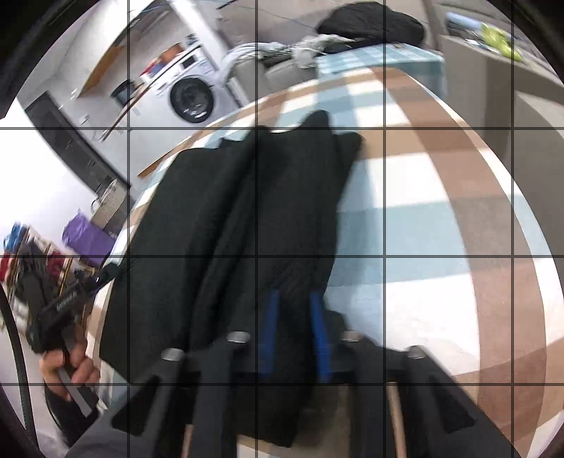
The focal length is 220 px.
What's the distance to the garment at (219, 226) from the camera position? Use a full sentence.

The range from the camera to the garment at (219, 226) is 0.190 meters.

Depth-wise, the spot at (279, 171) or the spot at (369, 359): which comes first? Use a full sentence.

Between the spot at (279, 171) and the spot at (369, 359), the one that comes first in depth is the spot at (369, 359).

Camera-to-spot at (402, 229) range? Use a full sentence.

The spot at (402, 229) has a depth from the camera of 0.153 meters.

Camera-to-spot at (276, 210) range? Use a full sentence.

The z-distance from the camera to the spot at (276, 210) is 0.185 meters.

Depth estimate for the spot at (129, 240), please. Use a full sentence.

The camera is separated from the spot at (129, 240) by 0.357 meters.

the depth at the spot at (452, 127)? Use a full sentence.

Along the camera's viewing axis, the spot at (452, 127) is 0.184 meters out.

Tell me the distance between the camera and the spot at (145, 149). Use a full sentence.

In this image, the depth of the spot at (145, 149) is roughly 2.199 meters.

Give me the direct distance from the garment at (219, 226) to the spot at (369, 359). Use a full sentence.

From the garment at (219, 226) to the spot at (369, 359) it is 0.167 meters.

